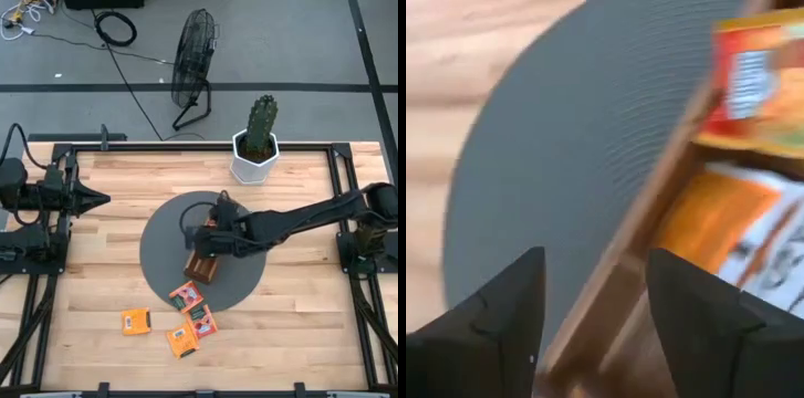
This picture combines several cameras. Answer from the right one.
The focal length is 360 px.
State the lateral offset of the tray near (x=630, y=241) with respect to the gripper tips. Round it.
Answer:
Maybe 2 cm right.
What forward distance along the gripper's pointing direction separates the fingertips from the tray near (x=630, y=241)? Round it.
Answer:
The tray near (x=630, y=241): 7 cm.
